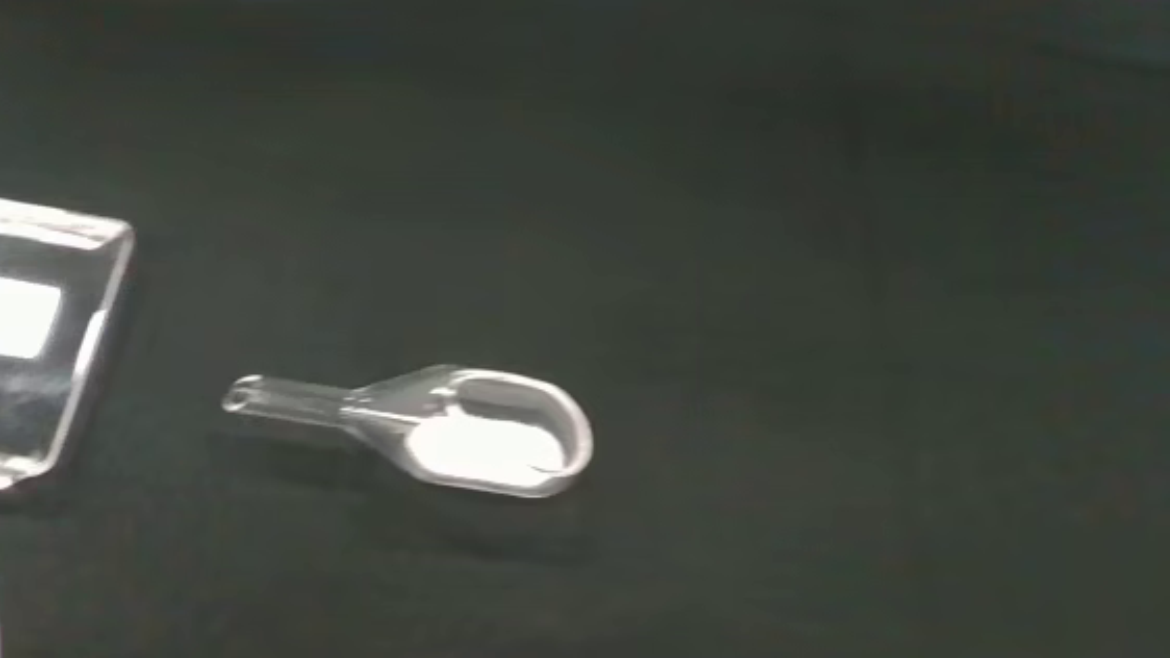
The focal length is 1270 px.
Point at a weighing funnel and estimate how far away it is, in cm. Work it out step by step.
Position in the image: (442, 429)
Edge pixels: (226, 393), (593, 446)
Size in the image = √((593 − 226)² + (446 − 393)²) = 371 px
Real size ≈ 11.2 cm
Distance = focal length × real size / size in the image = 1270 × 11.2 / 371 = 38.3 cm
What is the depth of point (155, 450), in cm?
36.8
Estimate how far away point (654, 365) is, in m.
0.42
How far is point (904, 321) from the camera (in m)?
0.45
